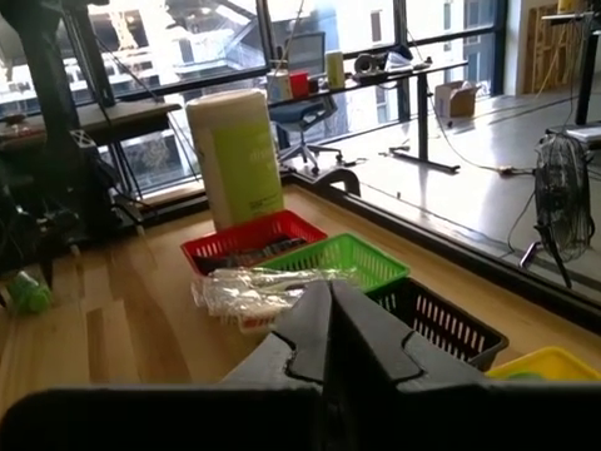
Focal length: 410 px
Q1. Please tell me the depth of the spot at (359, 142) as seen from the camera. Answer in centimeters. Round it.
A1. About 389 cm

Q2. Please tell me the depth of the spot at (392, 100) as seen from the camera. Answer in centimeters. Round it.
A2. About 409 cm

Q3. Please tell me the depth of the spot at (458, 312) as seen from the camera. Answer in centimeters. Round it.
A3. About 32 cm

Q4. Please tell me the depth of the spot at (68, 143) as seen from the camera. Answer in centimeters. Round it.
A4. About 62 cm

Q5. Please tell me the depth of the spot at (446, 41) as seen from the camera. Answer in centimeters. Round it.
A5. About 432 cm

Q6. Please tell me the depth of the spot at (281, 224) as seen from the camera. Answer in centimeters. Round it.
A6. About 55 cm

